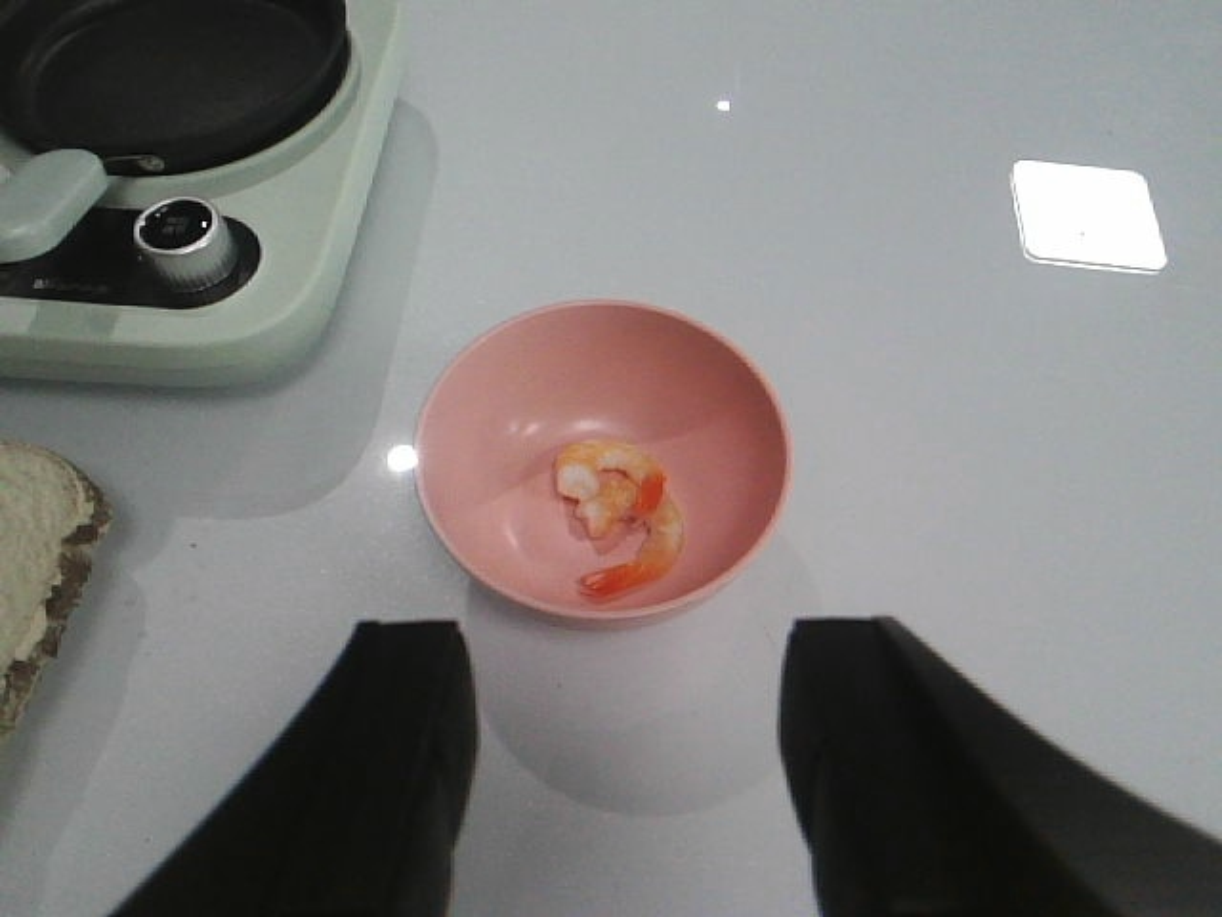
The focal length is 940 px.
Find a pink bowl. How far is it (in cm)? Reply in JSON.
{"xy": [562, 373], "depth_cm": 37.9}
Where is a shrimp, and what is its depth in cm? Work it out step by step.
Position in the image: (655, 558)
Edge pixels: (600, 597), (681, 518)
Size in the image = sqrt((681 - 600)^2 + (597 - 518)^2) = 113 px
Actual size ≈ 4.3 cm
Distance from the camera = focal length * actual size / size in the image = 940 * 4.3 / 113 = 35.8 cm
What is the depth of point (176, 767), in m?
0.33
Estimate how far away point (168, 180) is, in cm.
40.0
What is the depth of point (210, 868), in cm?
7.5
